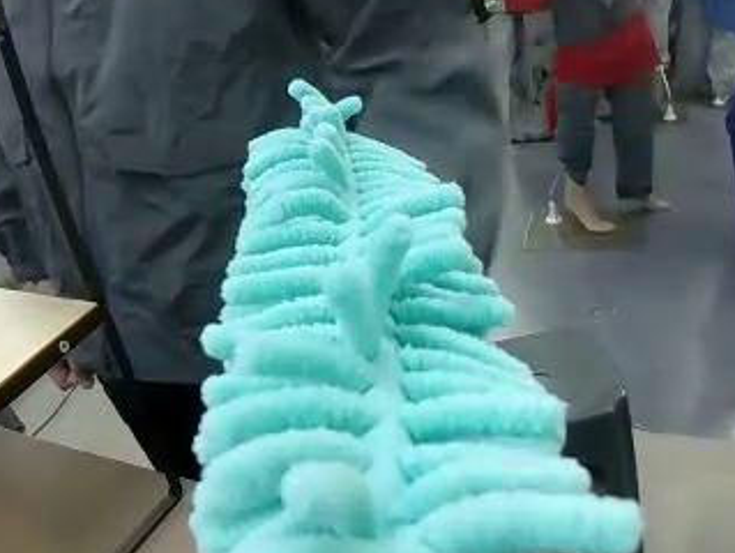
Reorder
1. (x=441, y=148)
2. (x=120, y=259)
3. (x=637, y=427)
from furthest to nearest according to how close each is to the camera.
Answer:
1. (x=637, y=427)
2. (x=120, y=259)
3. (x=441, y=148)

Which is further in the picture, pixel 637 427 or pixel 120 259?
pixel 637 427

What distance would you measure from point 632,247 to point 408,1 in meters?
1.953

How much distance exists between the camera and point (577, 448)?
1.210 meters

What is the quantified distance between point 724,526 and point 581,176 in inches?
49.01

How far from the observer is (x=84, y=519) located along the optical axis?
55.2cm

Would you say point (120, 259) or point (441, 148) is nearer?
point (441, 148)

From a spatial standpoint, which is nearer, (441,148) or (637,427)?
(441,148)

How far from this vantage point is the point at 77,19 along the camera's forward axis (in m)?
0.565

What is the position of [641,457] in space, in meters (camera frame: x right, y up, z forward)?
(0.558, -0.366, 1.603)

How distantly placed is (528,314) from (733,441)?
690mm

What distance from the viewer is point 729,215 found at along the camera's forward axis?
2.383 m

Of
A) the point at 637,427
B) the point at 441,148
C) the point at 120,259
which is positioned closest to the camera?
the point at 441,148

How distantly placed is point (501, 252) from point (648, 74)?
0.691 m

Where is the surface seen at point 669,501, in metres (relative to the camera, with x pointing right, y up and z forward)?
(0.578, -0.428, 1.481)

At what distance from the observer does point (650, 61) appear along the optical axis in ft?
7.479

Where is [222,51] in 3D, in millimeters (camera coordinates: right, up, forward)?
(-100, 156, 556)

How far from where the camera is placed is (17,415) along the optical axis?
228.9 cm

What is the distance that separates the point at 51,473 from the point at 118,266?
173mm

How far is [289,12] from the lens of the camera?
22.37 inches

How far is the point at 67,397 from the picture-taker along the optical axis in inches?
92.76

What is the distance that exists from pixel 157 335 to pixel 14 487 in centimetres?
17.1

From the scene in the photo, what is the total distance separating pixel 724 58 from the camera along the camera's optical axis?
3.153 meters
